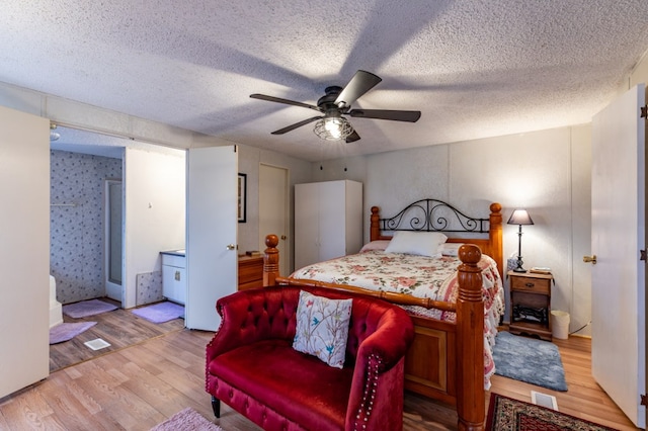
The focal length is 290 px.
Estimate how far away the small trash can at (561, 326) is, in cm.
324.4
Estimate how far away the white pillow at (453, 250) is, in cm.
364.9
